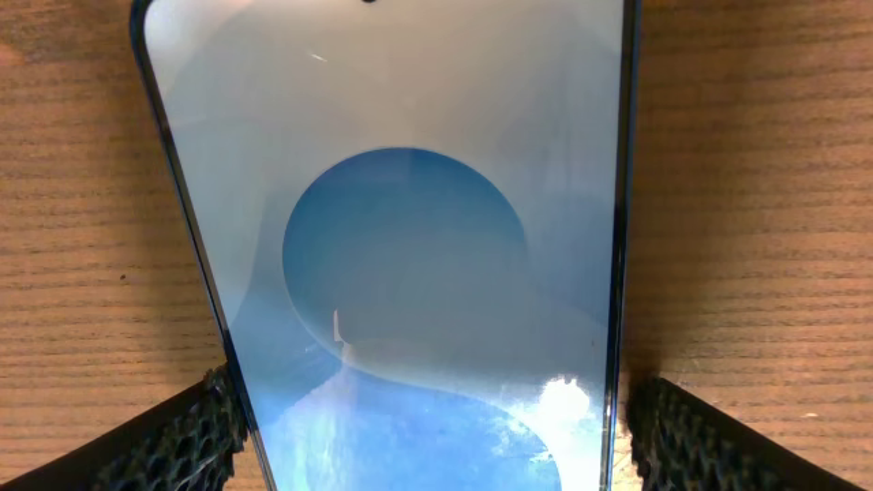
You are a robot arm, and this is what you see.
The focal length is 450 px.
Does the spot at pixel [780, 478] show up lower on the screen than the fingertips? yes
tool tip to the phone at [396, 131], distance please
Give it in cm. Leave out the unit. 5.7
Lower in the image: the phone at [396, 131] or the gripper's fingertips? the gripper's fingertips
